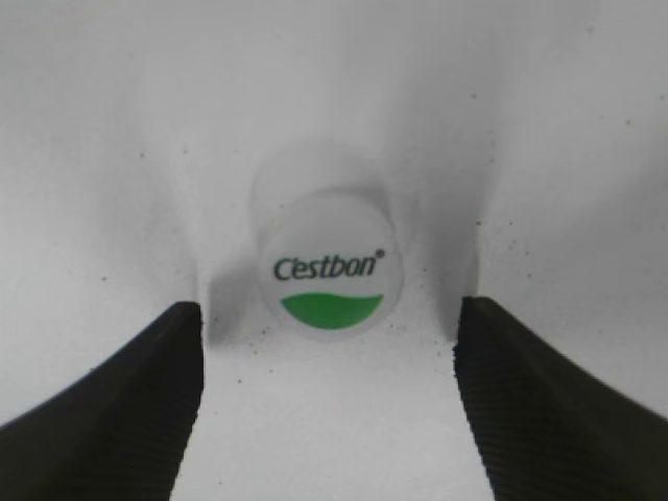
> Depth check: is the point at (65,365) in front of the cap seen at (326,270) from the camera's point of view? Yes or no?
No
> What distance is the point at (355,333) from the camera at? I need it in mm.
105
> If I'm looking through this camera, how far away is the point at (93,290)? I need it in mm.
118
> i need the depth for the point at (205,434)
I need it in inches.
5.2
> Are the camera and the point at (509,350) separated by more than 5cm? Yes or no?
Yes
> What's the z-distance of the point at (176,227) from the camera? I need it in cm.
11.1
